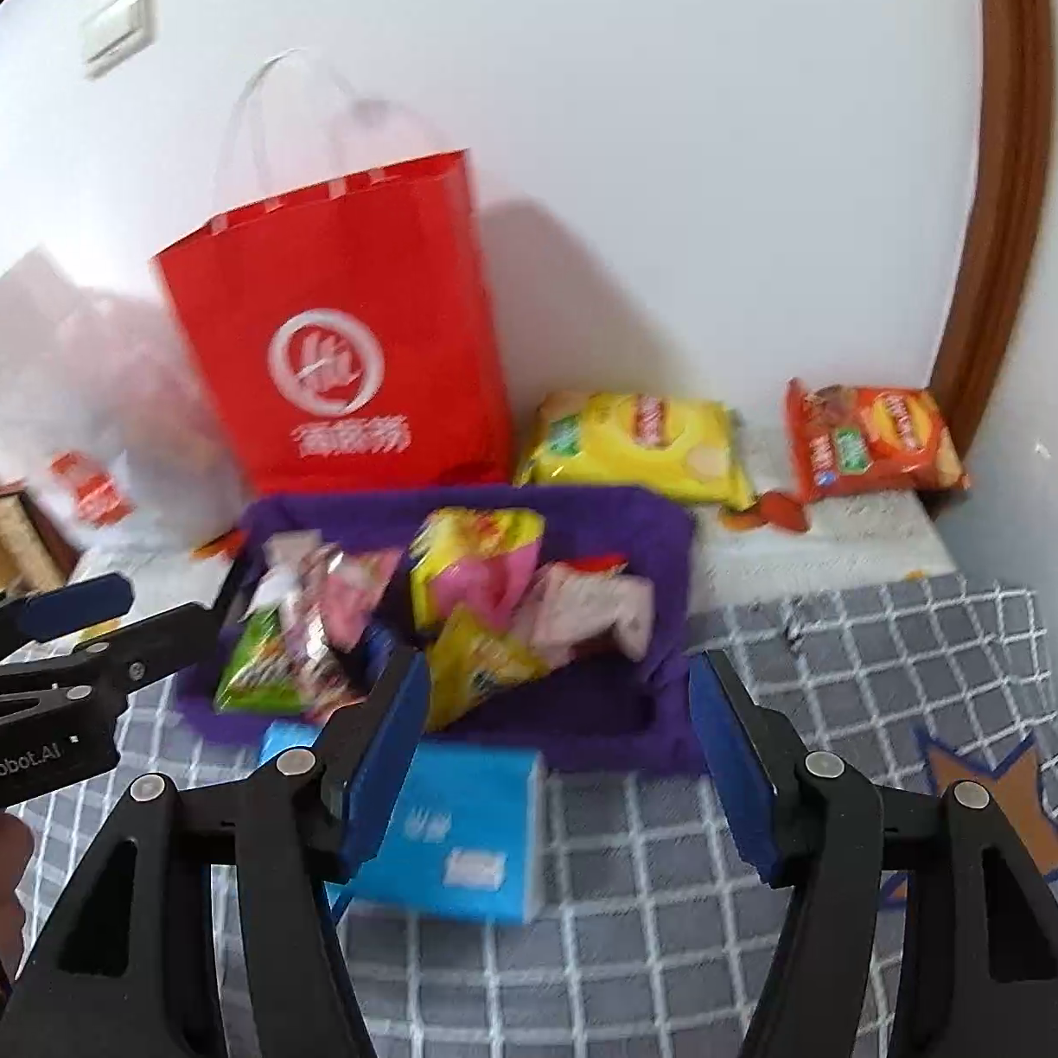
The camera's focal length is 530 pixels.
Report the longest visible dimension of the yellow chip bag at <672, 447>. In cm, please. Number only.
16.7
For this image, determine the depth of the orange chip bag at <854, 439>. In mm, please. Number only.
422
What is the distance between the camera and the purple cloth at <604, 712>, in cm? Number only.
30.6
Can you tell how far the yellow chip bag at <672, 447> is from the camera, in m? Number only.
0.426
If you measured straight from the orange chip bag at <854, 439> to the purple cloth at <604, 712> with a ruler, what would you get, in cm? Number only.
32.3
